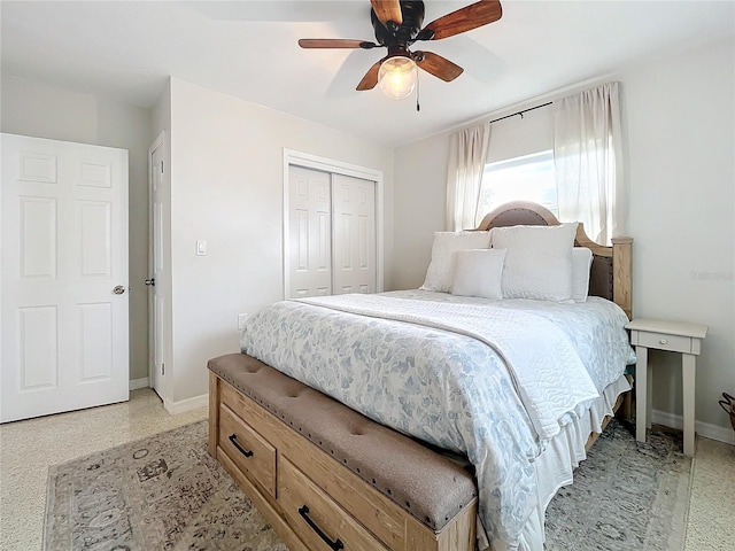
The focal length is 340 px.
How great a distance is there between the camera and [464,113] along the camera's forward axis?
3164 millimetres

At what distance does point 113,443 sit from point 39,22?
2482 millimetres

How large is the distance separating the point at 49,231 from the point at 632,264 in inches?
166

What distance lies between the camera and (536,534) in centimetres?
105

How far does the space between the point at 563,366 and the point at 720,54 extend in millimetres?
2326

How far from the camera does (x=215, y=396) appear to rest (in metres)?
1.88

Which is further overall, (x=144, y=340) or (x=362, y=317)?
(x=144, y=340)

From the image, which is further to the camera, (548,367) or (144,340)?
(144,340)

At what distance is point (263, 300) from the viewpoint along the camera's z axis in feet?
10.0

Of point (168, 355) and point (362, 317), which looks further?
point (168, 355)

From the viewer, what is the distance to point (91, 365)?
8.68 feet

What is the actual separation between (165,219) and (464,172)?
106 inches

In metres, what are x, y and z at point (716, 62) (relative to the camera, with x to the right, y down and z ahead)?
(2.16, -1.32, 2.11)

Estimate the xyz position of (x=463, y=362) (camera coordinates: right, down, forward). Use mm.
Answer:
(298, 270, 1062)

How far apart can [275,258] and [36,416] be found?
2.04 metres

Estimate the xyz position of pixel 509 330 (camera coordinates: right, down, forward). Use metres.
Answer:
(0.55, 0.21, 1.33)

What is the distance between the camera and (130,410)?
259cm

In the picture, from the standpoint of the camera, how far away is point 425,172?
12.6 feet

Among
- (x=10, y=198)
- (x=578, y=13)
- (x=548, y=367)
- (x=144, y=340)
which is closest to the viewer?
(x=548, y=367)

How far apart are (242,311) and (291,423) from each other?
1.82 m

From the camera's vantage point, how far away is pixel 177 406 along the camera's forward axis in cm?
254

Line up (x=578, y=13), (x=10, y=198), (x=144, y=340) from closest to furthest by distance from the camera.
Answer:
(x=578, y=13) → (x=10, y=198) → (x=144, y=340)

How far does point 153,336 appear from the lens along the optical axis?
3029 millimetres
